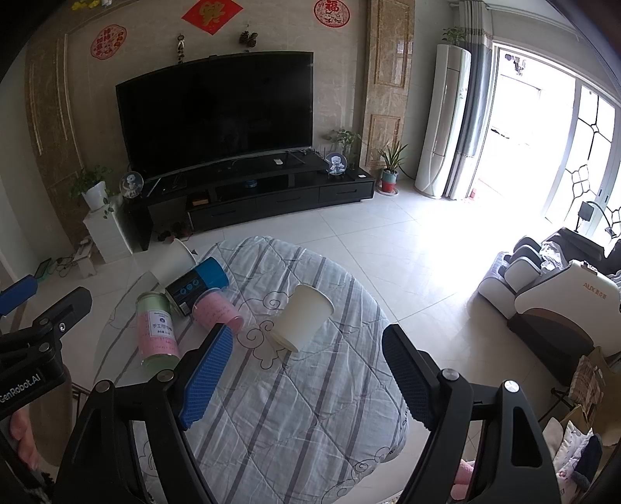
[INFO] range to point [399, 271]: 5 ft.
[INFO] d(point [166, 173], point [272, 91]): 3 ft.
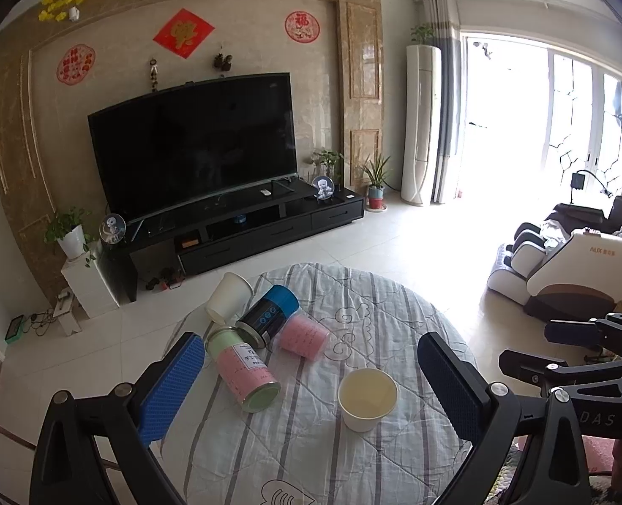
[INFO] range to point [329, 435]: 1 ft.
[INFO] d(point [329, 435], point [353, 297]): 1 ft.
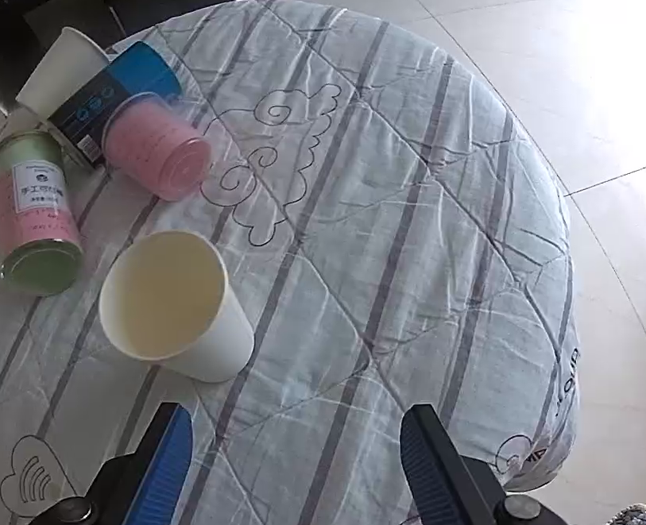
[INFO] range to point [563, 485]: 3 ft.
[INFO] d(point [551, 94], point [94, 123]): 4 ft.
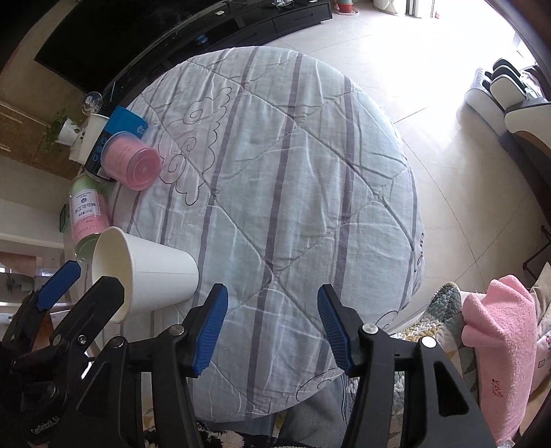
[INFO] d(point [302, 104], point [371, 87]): 4 ft.
